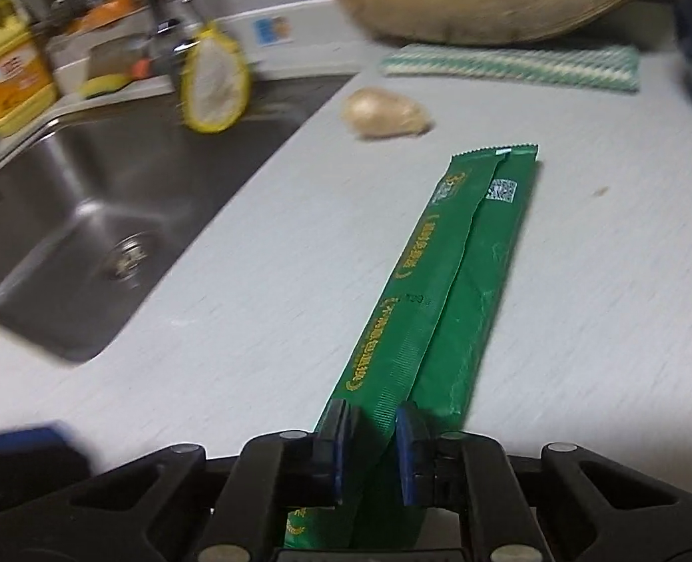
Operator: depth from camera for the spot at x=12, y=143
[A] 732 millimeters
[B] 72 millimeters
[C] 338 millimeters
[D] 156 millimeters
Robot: A
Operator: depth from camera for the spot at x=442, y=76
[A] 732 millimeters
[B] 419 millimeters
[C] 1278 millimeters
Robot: B
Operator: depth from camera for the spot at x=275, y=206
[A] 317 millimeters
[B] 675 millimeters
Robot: A
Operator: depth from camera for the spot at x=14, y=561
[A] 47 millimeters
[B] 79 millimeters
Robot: A
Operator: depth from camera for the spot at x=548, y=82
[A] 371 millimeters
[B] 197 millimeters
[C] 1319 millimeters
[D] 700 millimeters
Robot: A
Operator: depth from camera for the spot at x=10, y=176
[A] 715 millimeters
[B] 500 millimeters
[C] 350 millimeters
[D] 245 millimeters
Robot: A
